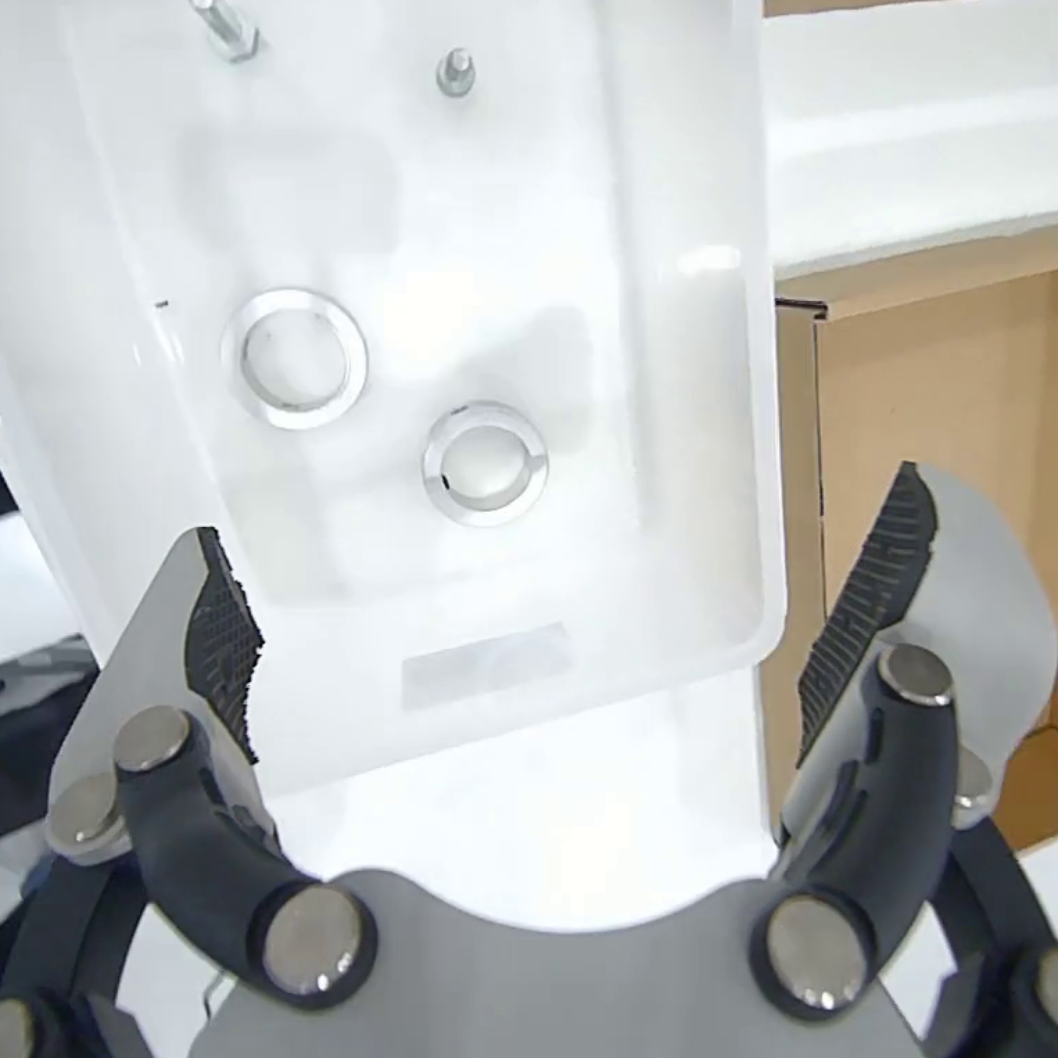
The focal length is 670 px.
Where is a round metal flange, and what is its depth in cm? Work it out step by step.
Position in the image: (251, 391)
Opposite edges: (222, 359), (366, 359)
Size in pixels = 366 - 222 = 144 px
True size ≈ 5.0 cm
Depth = focal length * true size / size in pixels = 670 * 5.0 / 144 = 23.3 cm
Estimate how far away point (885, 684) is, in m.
0.079
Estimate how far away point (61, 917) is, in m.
0.071
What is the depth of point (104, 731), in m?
0.083
